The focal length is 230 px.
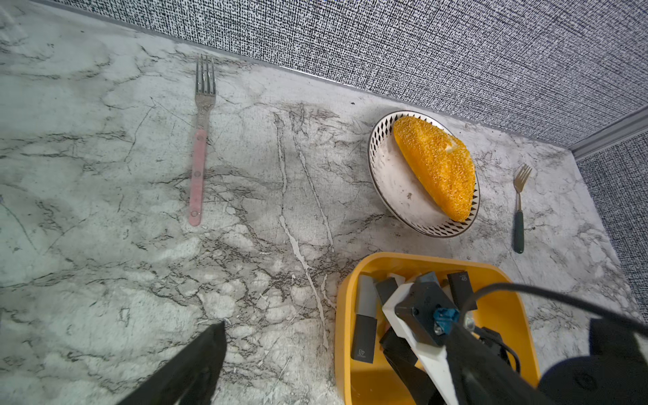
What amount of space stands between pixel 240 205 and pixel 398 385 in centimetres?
26.9

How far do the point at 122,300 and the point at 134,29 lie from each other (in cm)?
32.2

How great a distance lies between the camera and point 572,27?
36.5 centimetres

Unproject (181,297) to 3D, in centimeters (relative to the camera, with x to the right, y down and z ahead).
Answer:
(-14.9, 8.5, 22.6)

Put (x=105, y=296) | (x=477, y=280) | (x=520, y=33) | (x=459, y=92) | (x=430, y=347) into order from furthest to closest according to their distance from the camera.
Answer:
(x=459, y=92) → (x=520, y=33) → (x=477, y=280) → (x=105, y=296) → (x=430, y=347)

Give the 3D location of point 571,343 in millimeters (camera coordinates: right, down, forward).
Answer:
(401, 214, 377)

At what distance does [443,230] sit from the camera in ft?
1.12

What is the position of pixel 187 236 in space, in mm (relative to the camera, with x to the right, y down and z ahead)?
(-155, 30, 244)

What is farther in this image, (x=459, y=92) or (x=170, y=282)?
(x=459, y=92)

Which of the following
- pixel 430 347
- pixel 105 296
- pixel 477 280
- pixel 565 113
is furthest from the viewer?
pixel 565 113

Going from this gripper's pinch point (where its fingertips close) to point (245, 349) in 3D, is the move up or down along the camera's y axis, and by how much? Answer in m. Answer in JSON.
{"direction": "down", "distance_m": 0.085}

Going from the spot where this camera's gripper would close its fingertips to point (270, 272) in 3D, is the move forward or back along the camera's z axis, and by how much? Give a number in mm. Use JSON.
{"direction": "forward", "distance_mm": 165}

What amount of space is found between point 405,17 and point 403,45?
0.125 ft

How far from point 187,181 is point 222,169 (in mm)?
40

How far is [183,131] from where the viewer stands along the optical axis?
279 millimetres

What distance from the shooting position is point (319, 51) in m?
0.37

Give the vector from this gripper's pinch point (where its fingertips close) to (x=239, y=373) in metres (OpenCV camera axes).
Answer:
(-0.090, 0.102, 0.126)

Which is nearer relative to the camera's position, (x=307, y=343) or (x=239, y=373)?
(x=239, y=373)

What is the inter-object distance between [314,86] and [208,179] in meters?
0.22

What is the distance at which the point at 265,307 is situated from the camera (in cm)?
24.7

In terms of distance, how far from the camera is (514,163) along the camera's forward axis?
1.600 ft

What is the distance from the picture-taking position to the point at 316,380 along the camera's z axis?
0.788 ft

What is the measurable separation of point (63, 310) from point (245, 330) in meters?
0.15

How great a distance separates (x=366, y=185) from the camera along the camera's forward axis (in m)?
0.34

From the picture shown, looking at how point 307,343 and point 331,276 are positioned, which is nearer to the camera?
point 307,343

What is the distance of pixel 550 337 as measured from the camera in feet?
1.20

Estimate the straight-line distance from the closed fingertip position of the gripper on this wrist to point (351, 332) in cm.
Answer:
18.2
